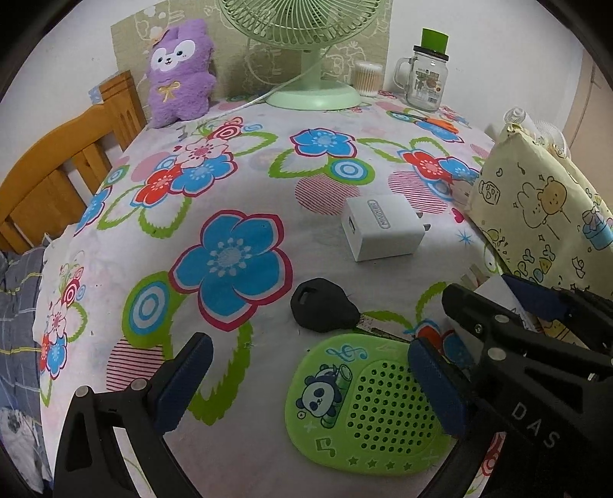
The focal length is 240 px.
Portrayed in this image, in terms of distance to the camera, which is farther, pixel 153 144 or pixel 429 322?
pixel 153 144

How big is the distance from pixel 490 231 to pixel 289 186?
6.93 inches

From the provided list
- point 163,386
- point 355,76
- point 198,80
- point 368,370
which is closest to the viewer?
point 163,386

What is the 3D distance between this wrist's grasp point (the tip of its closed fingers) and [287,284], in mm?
29

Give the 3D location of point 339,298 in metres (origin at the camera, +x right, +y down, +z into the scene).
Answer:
(0.017, 0.018, 0.131)

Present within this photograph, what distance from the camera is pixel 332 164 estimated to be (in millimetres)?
212

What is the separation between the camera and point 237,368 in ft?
0.37

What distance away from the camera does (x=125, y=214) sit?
0.18 metres

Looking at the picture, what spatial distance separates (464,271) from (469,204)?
0.217 ft

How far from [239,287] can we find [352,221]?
0.08 meters

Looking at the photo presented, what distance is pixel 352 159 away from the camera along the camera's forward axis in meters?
0.22

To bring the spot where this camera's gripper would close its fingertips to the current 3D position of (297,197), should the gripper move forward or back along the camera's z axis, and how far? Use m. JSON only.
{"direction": "forward", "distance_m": 0.053}

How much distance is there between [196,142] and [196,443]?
1.044 ft

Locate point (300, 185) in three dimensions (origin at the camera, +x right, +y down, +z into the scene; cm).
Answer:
(-0.7, -6.9, 19.1)

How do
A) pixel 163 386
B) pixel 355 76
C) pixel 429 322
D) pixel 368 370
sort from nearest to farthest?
pixel 163 386
pixel 368 370
pixel 429 322
pixel 355 76

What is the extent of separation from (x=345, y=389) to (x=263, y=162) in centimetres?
20.9

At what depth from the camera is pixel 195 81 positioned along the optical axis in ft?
0.87

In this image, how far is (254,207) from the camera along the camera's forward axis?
7.01 inches

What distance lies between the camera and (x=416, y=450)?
0.08m

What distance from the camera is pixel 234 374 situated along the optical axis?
110 mm

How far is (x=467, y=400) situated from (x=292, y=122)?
1.091ft

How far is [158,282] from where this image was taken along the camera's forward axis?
139mm

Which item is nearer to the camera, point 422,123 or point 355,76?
point 422,123

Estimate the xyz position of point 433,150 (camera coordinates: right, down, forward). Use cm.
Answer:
(16.0, -15.1, 24.6)

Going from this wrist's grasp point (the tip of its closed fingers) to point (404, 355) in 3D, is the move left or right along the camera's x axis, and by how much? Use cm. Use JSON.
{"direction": "right", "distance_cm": 5.0}

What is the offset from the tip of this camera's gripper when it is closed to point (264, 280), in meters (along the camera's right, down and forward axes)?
(-0.027, -0.027, 0.011)

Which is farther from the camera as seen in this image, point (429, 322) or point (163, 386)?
point (429, 322)
